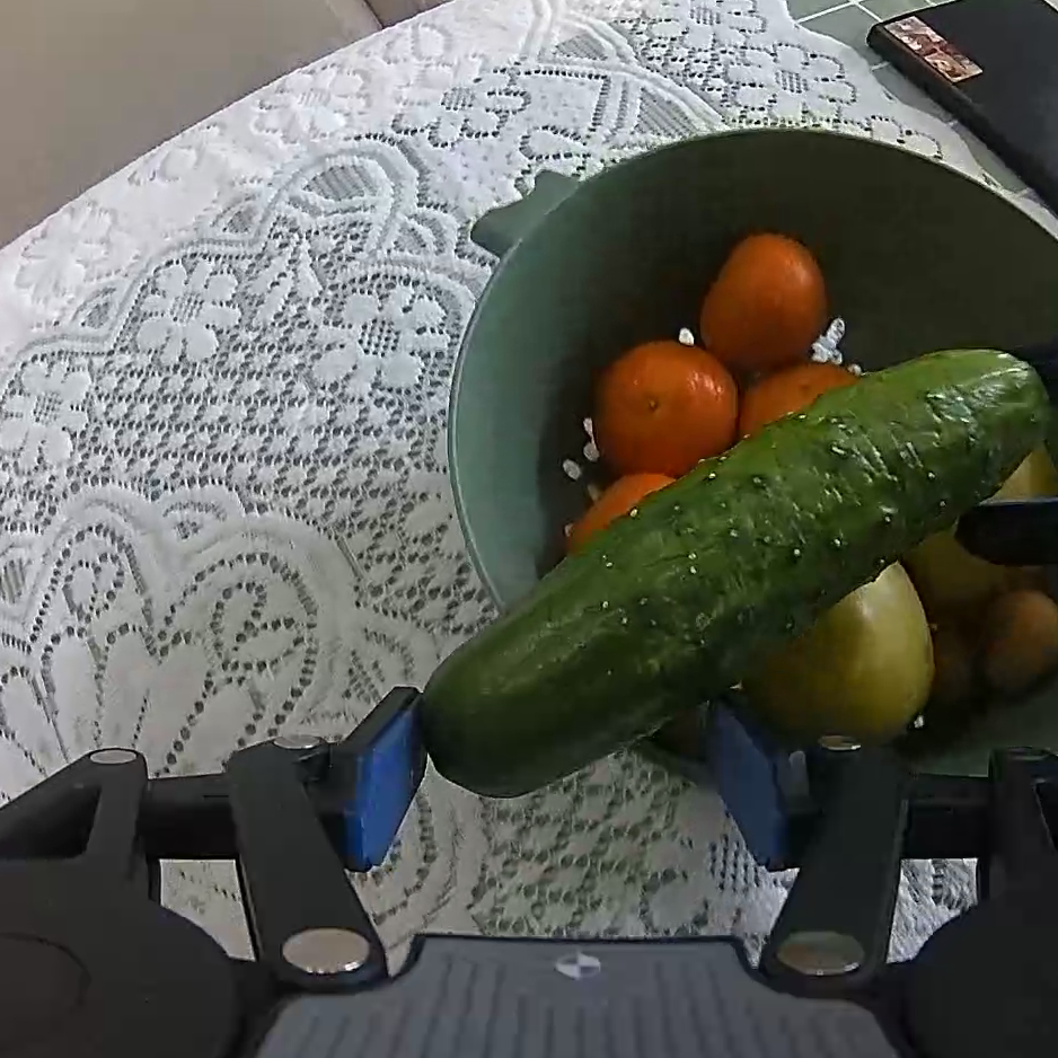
the green cucumber near <725, 564> span across: 3.4 centimeters
the black notebook near <1001, 61> observed depth: 34.6 centimeters
measured depth of the green cucumber near <725, 564>: 13.9 centimeters
